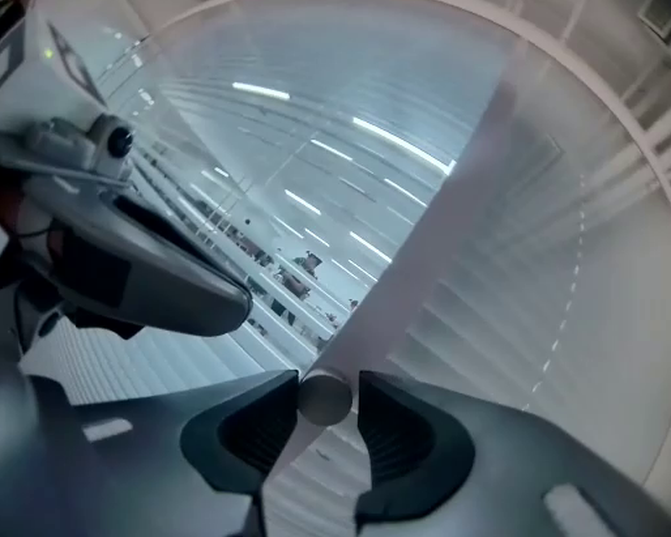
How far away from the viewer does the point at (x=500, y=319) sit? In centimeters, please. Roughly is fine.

15 cm.

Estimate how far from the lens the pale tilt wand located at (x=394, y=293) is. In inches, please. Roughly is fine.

5 in.

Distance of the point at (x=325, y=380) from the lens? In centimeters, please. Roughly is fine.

10 cm.

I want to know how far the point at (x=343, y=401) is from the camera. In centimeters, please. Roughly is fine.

9 cm.

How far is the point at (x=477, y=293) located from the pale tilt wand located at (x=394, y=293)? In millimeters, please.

96 mm.

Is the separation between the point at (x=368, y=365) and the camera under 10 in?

Yep.

